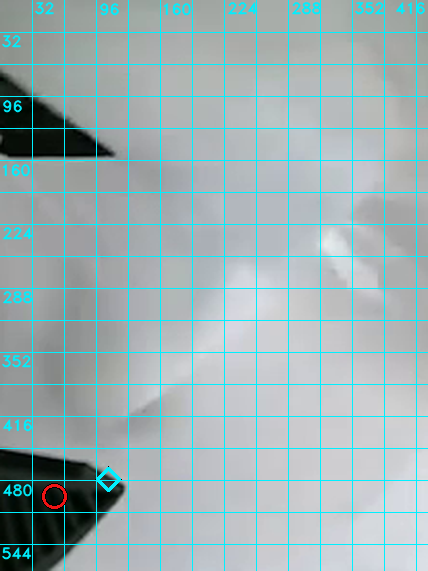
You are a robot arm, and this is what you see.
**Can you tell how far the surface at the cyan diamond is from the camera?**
141 millimeters

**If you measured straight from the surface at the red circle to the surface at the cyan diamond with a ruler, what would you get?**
15 millimeters

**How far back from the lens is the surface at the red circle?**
127 millimeters

